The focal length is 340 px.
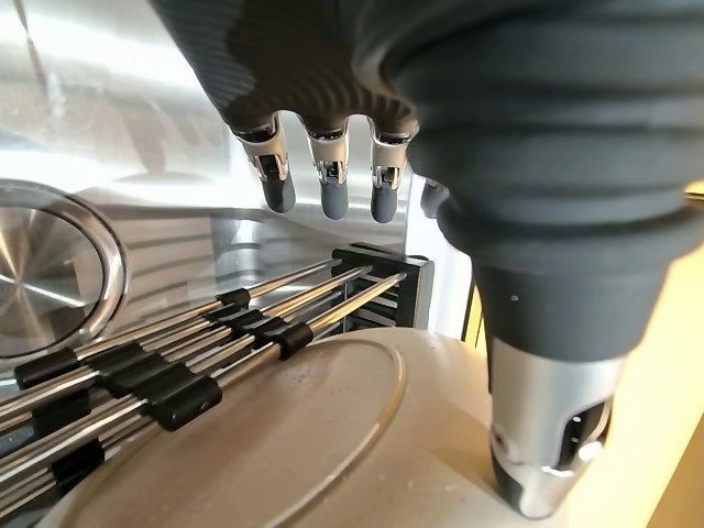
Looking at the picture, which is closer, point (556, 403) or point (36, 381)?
point (556, 403)

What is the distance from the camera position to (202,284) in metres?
0.39

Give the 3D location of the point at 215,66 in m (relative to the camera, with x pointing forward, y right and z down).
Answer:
(0.087, -0.037, -0.055)

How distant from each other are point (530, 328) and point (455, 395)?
0.202ft

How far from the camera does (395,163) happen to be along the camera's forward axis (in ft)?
0.54

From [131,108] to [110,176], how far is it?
60mm

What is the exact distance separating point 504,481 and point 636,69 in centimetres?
8.6

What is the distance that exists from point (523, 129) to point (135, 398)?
0.15 meters

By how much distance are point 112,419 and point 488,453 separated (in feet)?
0.42

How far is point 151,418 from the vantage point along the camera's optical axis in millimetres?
139

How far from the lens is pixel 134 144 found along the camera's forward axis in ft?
0.99

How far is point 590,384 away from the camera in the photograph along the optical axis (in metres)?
0.06

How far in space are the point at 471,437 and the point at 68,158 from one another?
33.8 cm

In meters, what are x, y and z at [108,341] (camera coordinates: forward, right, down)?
(0.162, -0.118, 0.027)

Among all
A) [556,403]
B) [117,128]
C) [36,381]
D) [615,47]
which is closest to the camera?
[615,47]

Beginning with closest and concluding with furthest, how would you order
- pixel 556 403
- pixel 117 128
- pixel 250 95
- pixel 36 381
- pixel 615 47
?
pixel 615 47
pixel 556 403
pixel 250 95
pixel 36 381
pixel 117 128

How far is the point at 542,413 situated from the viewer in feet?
0.23

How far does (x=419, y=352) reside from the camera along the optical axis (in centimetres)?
14.3

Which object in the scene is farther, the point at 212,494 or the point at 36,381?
the point at 36,381

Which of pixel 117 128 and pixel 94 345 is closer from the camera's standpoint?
pixel 94 345

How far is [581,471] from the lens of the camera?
77 millimetres

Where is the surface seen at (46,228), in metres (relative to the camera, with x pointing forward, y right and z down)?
(0.267, -0.243, -0.043)

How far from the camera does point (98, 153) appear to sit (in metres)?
0.28
